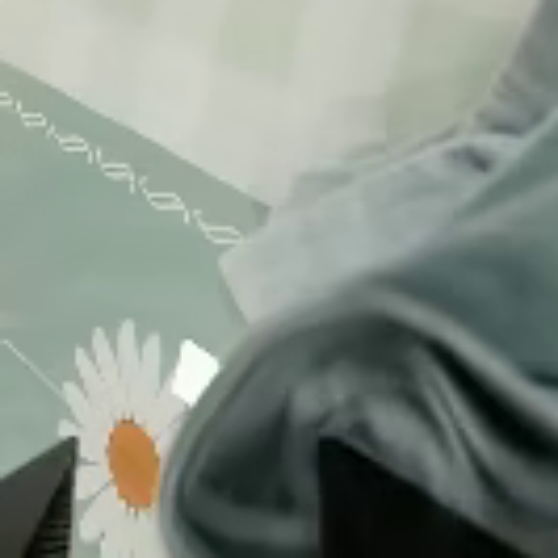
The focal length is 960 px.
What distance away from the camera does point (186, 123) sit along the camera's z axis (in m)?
0.36

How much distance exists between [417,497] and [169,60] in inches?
9.58

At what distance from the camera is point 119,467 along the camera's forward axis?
0.42m

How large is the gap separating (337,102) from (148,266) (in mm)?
120

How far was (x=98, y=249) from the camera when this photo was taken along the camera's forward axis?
0.41m

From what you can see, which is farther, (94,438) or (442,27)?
(94,438)

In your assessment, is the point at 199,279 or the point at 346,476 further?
the point at 199,279

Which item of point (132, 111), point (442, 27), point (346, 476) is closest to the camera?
point (346, 476)

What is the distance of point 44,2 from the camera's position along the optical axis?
428mm

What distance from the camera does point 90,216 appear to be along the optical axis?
41.6 cm

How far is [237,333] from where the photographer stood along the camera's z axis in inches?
13.72

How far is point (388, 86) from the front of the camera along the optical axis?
28.8 centimetres

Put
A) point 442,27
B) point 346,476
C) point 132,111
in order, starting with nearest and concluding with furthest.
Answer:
point 346,476 → point 442,27 → point 132,111

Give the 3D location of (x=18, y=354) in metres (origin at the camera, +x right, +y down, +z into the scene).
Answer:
(-0.132, 0.038, 0.479)

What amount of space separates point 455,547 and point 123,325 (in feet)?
0.91

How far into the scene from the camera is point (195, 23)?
35.3 cm

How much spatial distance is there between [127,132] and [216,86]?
58 mm

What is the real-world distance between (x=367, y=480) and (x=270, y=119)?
0.18 metres

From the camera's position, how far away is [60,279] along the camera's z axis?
1.444 ft

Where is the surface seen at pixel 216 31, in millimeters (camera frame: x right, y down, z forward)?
(-23, -89, 345)

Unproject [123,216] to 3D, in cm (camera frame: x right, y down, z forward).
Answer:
(-6.5, -2.6, 39.7)

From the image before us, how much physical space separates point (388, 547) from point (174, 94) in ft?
0.82

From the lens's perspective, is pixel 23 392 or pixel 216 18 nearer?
pixel 216 18
